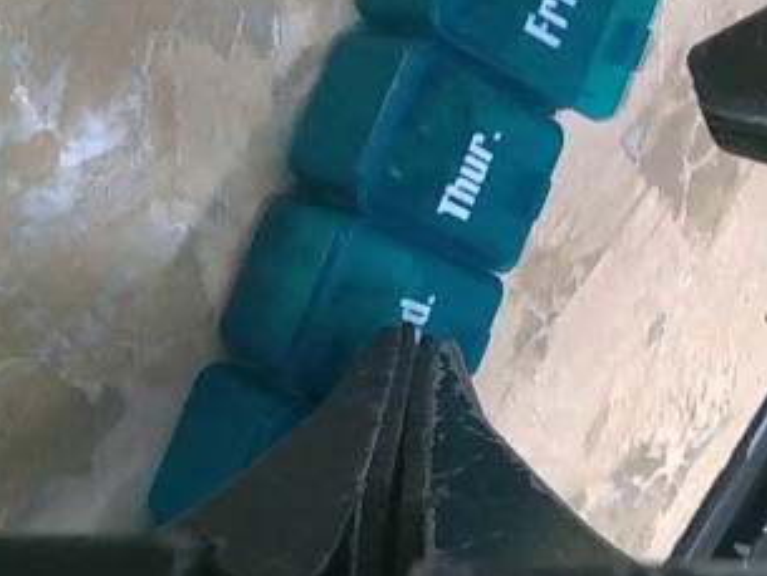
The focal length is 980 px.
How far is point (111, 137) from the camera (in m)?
0.138
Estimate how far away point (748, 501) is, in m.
0.322
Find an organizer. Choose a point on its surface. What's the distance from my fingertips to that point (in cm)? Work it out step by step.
Where the fingertips would meet: at (414, 356), depth ≈ 14.8 cm
Organizer: at (411, 137), depth ≈ 14.9 cm
Forward = object depth - fingertip depth = 14.9 - 14.8 = 0.1 cm
Right of the fingertips ≈ -0.1 cm
Down from the fingertips ≈ -3.3 cm
Straight-line distance = √(forward² + right² + down²) = √(0.1² + (-0.1)² + (-3.3)²) = 3.3 cm
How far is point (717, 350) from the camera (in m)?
0.280
